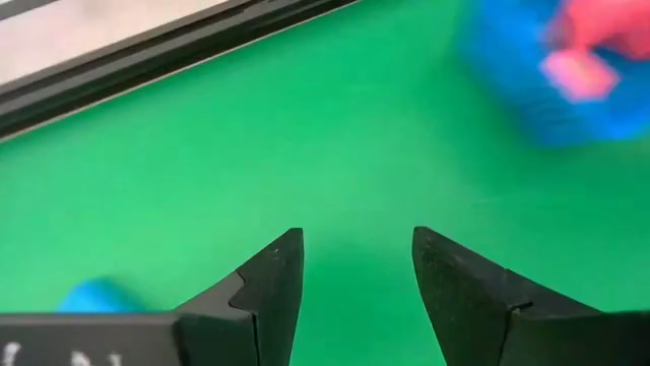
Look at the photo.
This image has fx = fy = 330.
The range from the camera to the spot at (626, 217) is 19.5 cm.
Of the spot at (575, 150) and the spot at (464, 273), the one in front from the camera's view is the spot at (464, 273).
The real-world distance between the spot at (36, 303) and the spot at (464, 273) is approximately 21.1 cm.
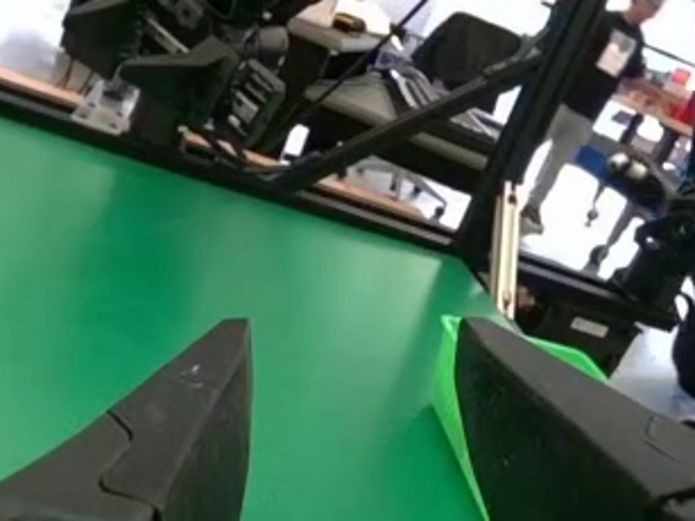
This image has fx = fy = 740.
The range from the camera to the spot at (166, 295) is 48.8 cm.
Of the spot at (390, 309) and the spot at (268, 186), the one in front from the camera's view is the spot at (390, 309).
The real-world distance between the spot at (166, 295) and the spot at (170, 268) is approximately 4.2 cm.
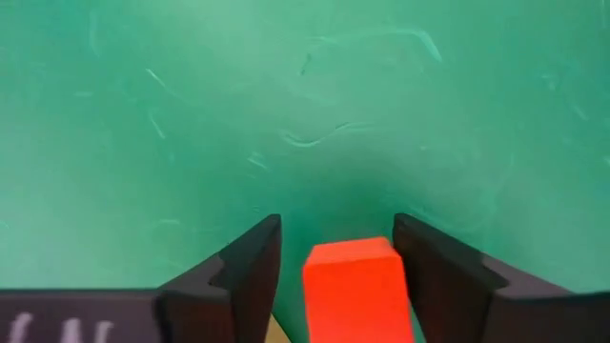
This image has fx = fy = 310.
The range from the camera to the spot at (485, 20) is 11.5 cm.
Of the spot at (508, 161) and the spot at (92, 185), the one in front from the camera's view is the spot at (508, 161).
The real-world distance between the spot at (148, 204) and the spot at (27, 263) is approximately 6.5 cm.
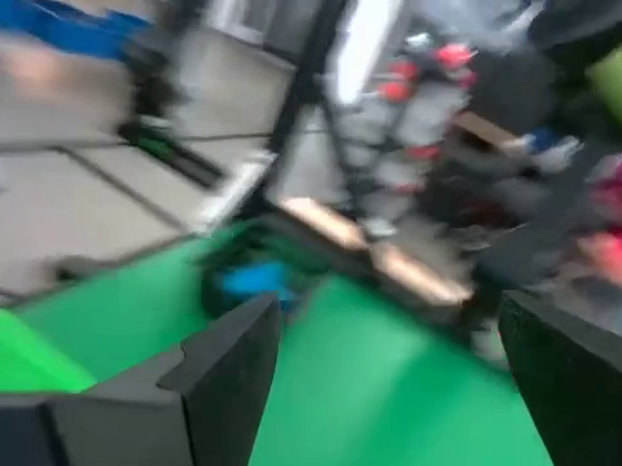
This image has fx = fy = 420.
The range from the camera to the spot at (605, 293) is 225.8 cm.
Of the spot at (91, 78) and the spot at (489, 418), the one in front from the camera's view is the spot at (489, 418).
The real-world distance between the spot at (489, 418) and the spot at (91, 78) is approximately 386.8 cm.
